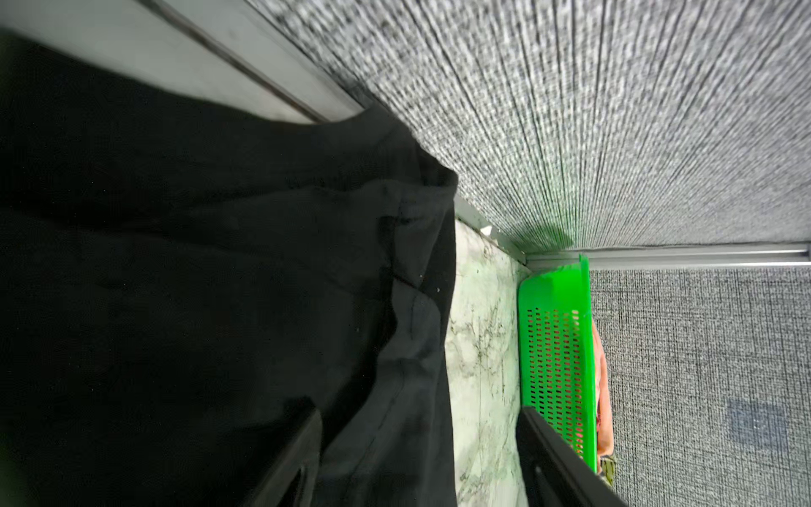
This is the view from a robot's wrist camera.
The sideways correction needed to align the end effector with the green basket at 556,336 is 197 millimeters to the right.
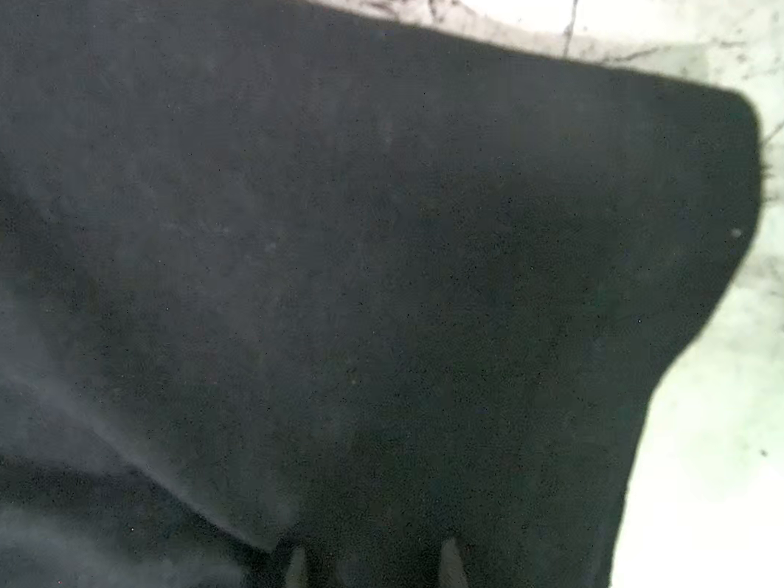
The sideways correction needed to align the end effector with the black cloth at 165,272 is 36 millimeters to the left.
